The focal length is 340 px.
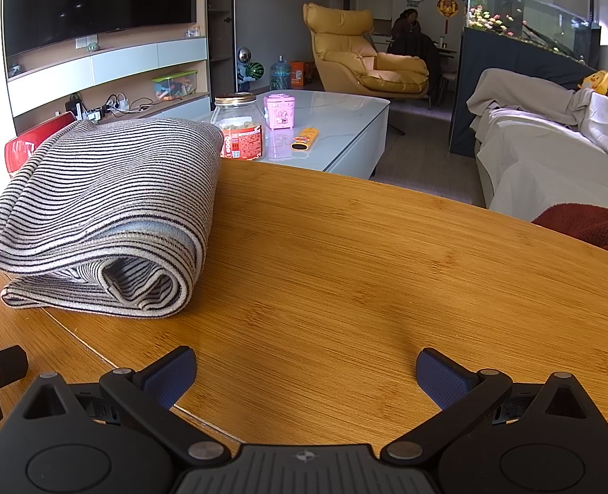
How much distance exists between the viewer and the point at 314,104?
3.947 ft

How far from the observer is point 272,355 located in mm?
156

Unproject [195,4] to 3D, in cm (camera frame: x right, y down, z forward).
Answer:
(-86.5, -198.3, 211.5)

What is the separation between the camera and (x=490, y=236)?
0.25 m

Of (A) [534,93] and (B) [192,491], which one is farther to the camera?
(A) [534,93]

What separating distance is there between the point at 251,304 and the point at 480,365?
12.8 cm

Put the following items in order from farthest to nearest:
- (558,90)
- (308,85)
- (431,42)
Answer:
(308,85), (431,42), (558,90)

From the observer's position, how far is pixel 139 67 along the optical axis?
188.8 centimetres

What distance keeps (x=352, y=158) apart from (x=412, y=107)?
281.3cm

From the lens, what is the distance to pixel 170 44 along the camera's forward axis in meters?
2.02

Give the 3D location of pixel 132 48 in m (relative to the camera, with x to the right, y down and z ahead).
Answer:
(-1.131, -1.347, 1.755)

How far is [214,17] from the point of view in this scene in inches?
93.00

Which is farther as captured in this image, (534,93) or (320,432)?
(534,93)

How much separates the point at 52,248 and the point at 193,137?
128mm

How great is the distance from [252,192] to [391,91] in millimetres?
2019

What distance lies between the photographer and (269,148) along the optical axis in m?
0.75

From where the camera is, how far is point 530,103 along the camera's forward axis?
1455 millimetres

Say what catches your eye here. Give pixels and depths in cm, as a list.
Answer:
- white coffee table [329, 133]: 88.0 cm
- sofa [573, 155]: 82.0 cm
- jar [241, 126]: 64.3 cm
